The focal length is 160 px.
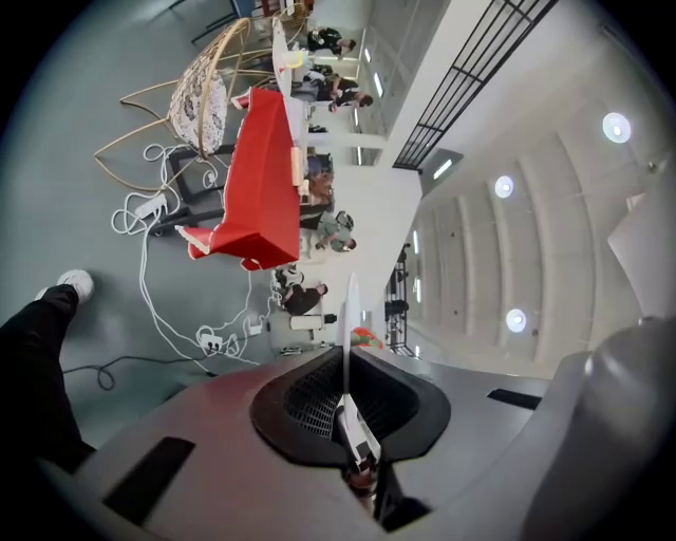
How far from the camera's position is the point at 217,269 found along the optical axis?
1123mm

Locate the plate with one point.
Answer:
[350, 317]

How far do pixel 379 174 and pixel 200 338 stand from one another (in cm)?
482.3

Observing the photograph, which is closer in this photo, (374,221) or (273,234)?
(273,234)

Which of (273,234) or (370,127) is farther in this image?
(370,127)

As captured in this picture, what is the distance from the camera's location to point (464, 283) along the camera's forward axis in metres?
5.18

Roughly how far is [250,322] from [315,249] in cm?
215.6

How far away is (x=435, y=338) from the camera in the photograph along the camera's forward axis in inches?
250.37

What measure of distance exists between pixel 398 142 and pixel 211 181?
12.559ft

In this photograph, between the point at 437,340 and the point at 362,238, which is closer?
the point at 362,238

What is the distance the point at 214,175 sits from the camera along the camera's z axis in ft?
3.25

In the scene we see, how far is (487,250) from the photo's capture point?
417.9cm

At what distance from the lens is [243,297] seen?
5.017 ft

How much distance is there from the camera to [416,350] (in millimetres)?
7388

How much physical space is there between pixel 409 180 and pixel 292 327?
4.92 m

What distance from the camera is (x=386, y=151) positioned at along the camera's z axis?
3373 mm

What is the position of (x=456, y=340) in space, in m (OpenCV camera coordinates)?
(4.567, 2.891, 5.293)

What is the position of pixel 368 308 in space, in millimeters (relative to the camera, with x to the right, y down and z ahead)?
(638, 985, 3907)
